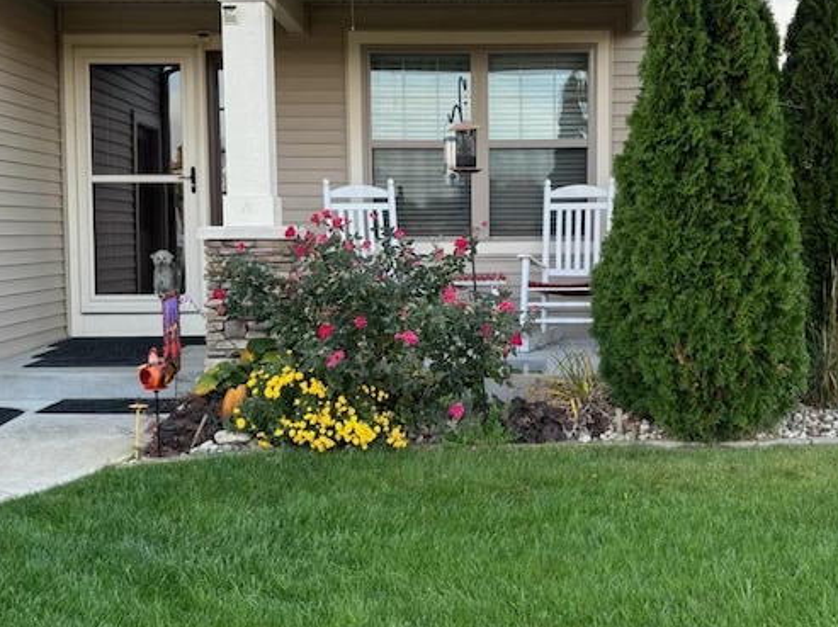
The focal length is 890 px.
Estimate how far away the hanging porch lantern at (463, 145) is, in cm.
566.0
